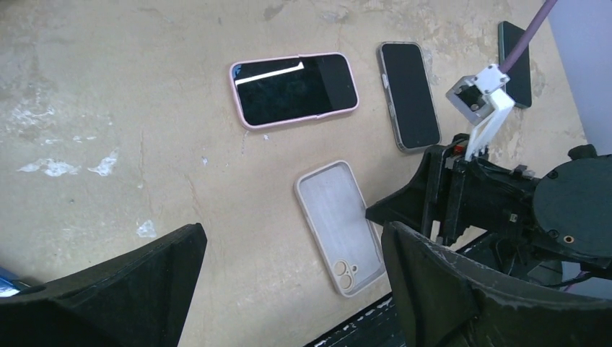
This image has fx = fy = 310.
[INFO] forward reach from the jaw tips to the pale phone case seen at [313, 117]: 0.212 m.
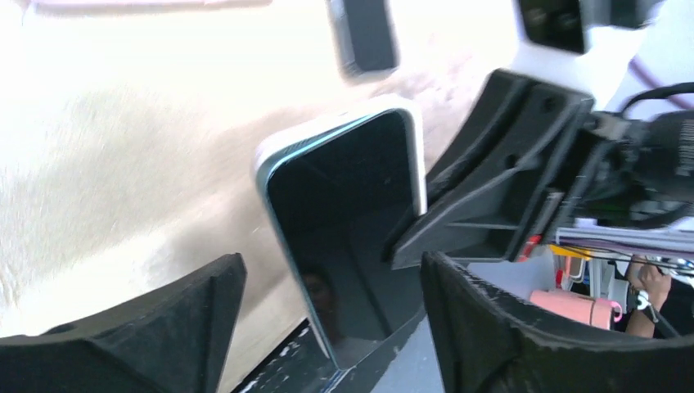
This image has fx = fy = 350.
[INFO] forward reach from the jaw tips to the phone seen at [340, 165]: 0.023 m.
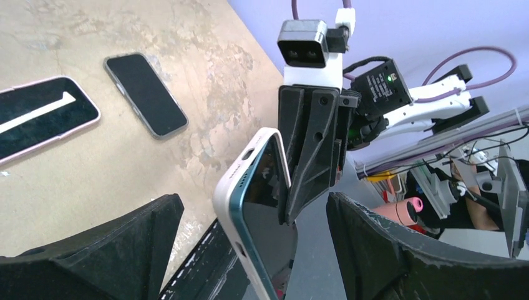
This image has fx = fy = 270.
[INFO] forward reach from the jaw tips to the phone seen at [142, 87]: 0.293 m.
